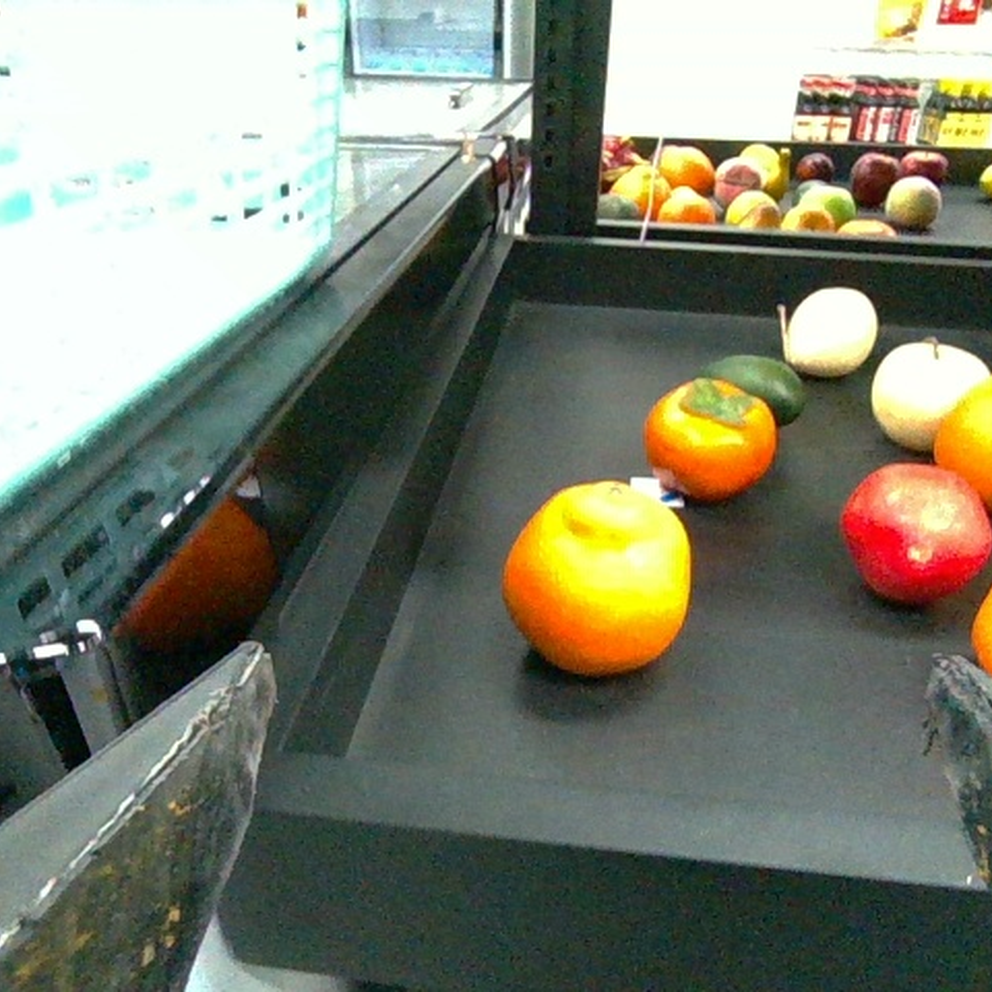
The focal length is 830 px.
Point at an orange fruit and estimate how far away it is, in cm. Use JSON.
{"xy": [594, 577], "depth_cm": 38.8}
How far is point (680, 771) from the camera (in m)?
0.37
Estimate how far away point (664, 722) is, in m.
0.39
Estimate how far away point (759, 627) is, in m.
0.45
